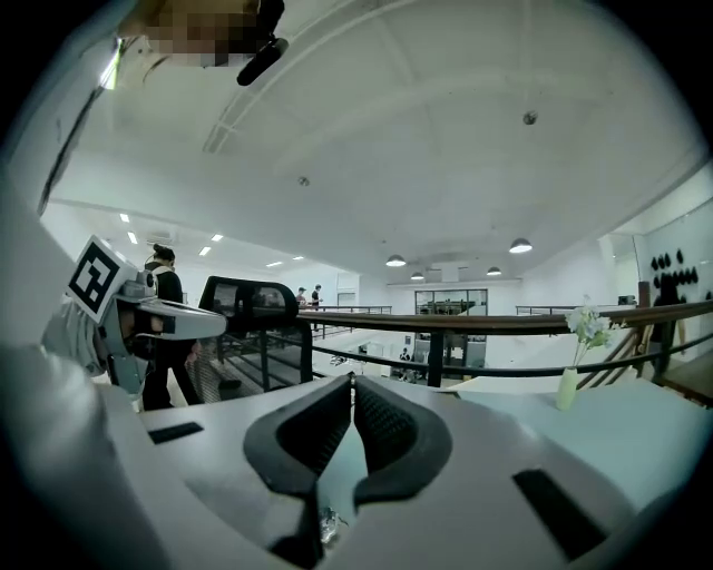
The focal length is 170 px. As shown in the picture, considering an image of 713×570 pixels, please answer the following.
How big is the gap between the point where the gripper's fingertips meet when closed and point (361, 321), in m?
0.718

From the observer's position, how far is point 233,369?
428 mm

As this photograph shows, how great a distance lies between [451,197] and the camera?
2.851 m

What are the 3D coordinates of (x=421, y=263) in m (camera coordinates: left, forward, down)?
(-2.248, 5.546, -0.934)

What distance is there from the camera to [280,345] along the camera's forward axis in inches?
23.49

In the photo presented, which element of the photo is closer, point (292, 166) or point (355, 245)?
point (292, 166)

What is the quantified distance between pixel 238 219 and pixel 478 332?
118.89 inches

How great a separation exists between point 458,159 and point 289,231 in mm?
3144

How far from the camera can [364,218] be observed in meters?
3.549

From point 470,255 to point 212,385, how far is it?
6175mm

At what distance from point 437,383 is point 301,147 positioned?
2989 millimetres

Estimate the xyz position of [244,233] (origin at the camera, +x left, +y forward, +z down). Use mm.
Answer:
(1752, 2264, -893)

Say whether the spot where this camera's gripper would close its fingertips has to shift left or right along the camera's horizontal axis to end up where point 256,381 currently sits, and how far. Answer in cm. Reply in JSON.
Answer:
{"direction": "left", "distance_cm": 33.0}

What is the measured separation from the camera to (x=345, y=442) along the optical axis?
29.6 cm

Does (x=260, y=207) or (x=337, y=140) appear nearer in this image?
(x=337, y=140)

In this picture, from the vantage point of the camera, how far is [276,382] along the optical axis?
21.06 inches

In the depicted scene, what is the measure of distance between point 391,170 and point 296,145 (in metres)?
1.542

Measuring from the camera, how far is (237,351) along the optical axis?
0.460 meters

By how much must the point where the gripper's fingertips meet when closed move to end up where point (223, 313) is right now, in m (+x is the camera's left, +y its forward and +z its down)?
(0.409, 0.335, 0.019)

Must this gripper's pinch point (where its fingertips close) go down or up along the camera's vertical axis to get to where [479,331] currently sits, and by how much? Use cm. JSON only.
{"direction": "down", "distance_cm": 10.6}

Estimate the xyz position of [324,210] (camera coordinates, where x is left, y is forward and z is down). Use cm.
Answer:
(63.0, 309.4, -156.6)

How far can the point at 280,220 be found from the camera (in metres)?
2.644

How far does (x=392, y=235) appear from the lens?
4.212 m

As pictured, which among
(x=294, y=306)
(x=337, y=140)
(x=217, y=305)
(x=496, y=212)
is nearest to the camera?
(x=217, y=305)

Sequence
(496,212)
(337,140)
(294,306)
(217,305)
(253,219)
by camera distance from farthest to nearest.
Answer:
(496,212), (253,219), (337,140), (294,306), (217,305)

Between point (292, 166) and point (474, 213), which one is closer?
point (292, 166)

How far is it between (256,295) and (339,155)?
2.588 m
